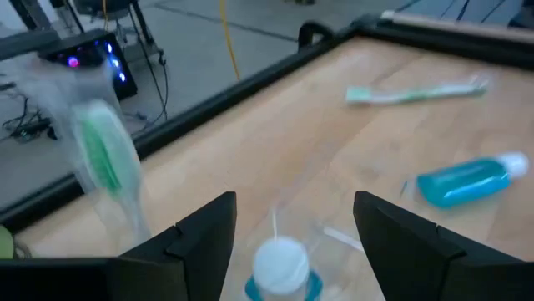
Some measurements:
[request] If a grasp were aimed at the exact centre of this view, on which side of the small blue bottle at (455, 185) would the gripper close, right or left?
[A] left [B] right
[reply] A
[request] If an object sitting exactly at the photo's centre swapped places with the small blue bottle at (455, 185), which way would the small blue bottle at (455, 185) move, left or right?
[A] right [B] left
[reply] B
